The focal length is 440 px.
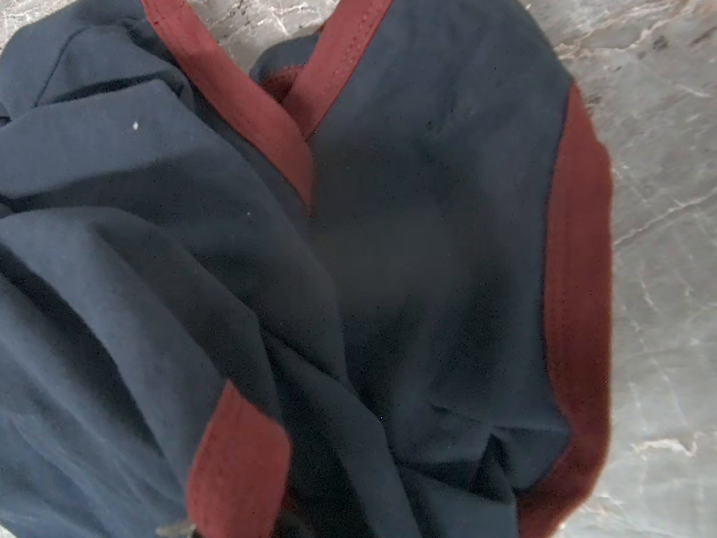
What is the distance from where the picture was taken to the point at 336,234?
17.5 centimetres

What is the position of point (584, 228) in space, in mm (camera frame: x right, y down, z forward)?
(70, -12, 175)

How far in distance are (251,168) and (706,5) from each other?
0.15m

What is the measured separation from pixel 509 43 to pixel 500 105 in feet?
0.07

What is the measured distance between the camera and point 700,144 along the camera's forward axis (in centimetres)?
18.2

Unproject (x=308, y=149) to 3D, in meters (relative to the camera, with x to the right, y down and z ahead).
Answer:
(-0.022, -0.044, 0.178)

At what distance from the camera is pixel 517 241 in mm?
172

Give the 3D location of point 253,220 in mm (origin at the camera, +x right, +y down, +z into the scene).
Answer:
(-40, -17, 161)

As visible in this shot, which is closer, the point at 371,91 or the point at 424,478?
the point at 424,478

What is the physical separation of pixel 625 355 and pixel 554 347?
1.07 inches

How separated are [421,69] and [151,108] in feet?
0.34

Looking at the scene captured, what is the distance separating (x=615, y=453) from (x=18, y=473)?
0.24 meters

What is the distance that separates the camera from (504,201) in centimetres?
17.3

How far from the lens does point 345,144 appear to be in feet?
0.59

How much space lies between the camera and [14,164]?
165mm

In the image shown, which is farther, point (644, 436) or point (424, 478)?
point (644, 436)

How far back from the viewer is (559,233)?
6.80 inches

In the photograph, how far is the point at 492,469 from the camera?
0.544 ft

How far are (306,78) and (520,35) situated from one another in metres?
0.07

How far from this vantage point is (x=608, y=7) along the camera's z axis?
0.18 metres
